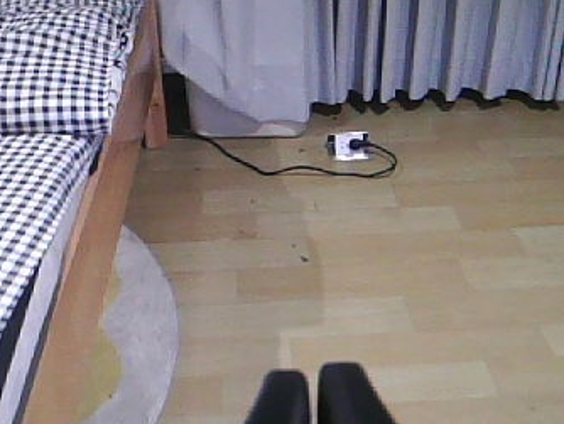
**Which is farther away in this picture, point (507,380) or point (260,27)?**
Comparing point (260,27) and point (507,380), the more distant object is point (260,27).

**Camera-to-point (24,152) range?**
The distance from the camera to point (24,152) is 1.22 meters.

**How distant is point (559,154) from point (260,27)?**
Straight-line distance, point (260,27) to point (559,154): 0.90 meters.

**How much distance separates the camera from point (559,154)?**
Measured from the camera, point (559,154) is 2.31 meters away.

